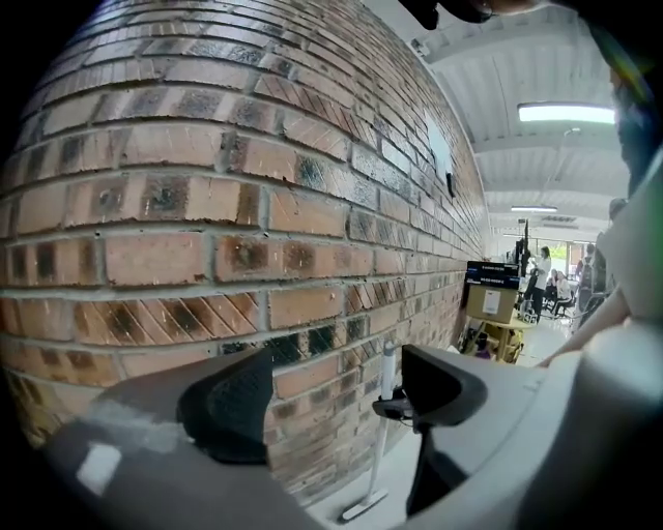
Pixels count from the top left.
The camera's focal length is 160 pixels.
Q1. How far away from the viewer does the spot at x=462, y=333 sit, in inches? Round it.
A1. 48 in

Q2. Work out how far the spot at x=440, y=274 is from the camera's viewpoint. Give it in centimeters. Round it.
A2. 52 cm

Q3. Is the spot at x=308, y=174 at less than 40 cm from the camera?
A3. yes

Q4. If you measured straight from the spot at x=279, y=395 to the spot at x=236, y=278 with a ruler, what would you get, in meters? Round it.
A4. 0.18 m

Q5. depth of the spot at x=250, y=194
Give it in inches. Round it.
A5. 6 in

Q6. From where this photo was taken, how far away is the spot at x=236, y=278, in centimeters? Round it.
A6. 15 cm

